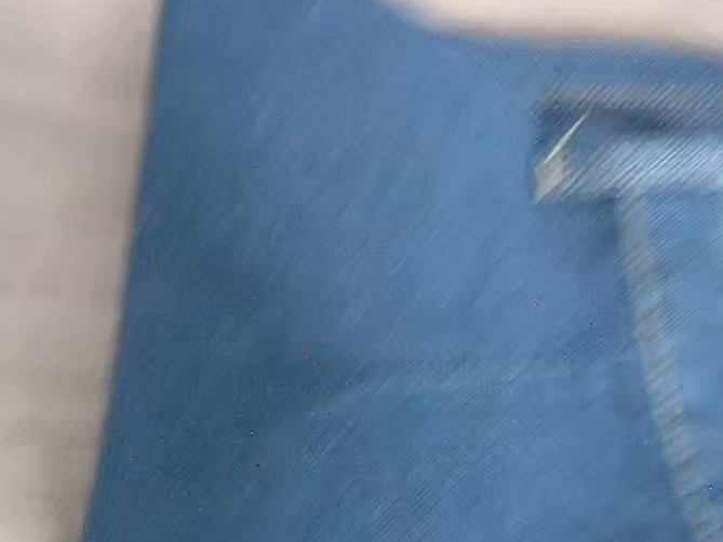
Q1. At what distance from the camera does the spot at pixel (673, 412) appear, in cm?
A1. 20.2 cm

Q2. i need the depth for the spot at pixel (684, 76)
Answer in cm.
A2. 24.9 cm

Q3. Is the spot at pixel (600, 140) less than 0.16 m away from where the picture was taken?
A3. nope

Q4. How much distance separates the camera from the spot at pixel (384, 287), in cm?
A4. 18.2 cm

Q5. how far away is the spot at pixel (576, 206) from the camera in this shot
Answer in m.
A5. 0.207 m

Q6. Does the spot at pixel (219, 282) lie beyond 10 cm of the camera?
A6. yep

